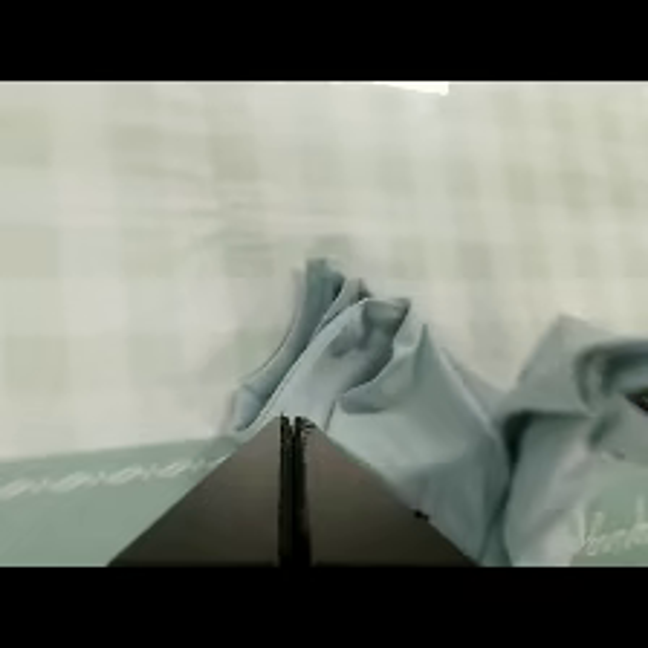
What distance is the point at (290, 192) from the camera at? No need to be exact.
about 556 mm
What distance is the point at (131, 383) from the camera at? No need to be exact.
about 467 mm
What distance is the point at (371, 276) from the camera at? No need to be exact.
about 579 mm
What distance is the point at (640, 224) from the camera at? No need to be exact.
about 766 mm
